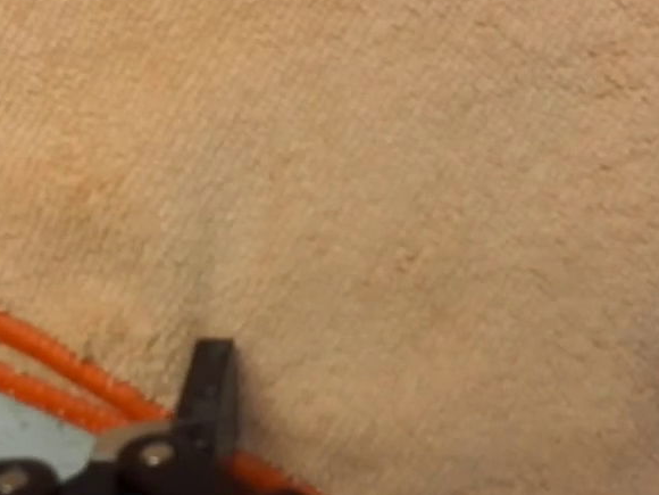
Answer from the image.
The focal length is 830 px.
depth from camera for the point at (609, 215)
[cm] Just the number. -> 16.2
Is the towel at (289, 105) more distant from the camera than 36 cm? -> no
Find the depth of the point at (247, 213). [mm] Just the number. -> 157
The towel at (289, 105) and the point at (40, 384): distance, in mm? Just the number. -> 72
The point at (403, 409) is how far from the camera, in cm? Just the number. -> 16.0
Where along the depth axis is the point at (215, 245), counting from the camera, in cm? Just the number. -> 15.6
